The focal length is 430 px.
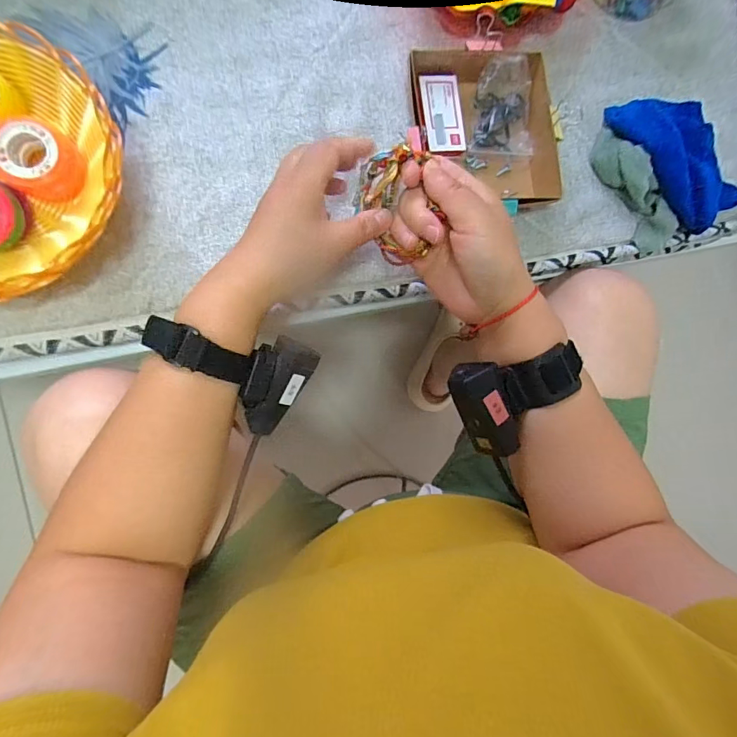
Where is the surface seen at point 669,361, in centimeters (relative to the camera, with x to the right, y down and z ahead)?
(81.8, -2.0, 117.6)

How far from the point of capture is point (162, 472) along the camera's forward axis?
10.49 inches

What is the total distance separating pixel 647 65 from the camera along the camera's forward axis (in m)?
0.451

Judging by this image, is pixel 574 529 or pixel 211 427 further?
pixel 574 529

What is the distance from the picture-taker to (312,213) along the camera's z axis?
0.294 meters

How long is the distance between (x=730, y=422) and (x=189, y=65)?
133.0 cm

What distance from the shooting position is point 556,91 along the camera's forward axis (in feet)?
1.411

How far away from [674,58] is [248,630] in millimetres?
639

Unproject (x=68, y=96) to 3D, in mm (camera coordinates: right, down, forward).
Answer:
(-226, -205, 327)

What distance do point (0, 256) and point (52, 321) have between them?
0.192 ft

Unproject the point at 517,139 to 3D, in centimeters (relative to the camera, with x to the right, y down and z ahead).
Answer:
(14.3, -21.9, 41.4)

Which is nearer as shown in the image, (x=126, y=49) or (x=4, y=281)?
(x=4, y=281)

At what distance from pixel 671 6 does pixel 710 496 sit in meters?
1.139

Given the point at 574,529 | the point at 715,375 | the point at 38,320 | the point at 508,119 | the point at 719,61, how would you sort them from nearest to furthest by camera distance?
the point at 574,529 < the point at 38,320 < the point at 508,119 < the point at 719,61 < the point at 715,375

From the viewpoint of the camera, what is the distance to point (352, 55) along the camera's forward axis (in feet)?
1.327

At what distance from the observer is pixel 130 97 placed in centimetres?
37.2

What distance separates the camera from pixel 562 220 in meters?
0.436

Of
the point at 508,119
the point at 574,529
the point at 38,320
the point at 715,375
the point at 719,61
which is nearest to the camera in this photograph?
the point at 574,529

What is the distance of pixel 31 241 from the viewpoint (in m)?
0.331

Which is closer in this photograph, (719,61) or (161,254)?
(161,254)

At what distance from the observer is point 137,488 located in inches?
10.27

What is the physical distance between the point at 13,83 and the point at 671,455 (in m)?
1.491

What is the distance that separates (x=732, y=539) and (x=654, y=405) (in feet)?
1.216
